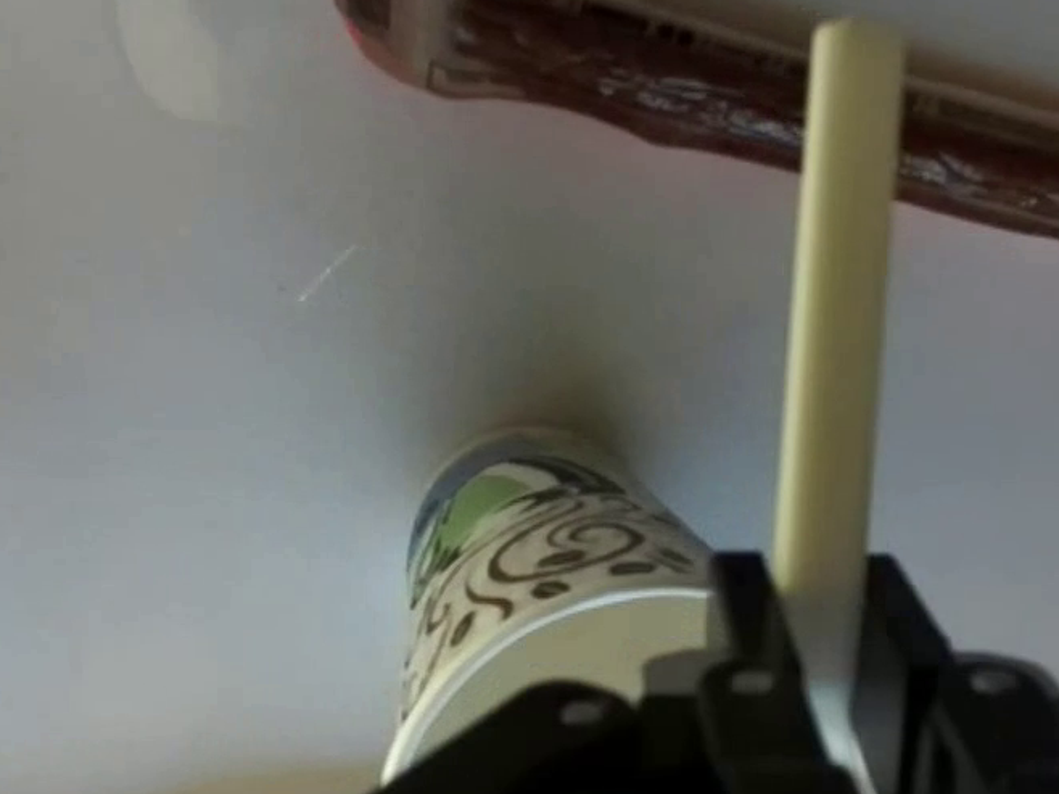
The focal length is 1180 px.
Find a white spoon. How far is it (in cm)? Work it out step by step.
Location: (842, 277)
Edge pixels: (784, 388), (878, 394)
Apparent span = sqrt((878 - 784)^2 + (394 - 388)^2) = 94 px
True span: about 1.2 cm
Depth = focal length * true span / apparent span = 1180 * 1.2 / 94 = 15.1 cm
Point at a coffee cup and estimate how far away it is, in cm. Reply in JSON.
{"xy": [541, 561], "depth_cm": 20.2}
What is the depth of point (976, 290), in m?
0.300
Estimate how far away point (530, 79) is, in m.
0.246
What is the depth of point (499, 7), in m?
0.240
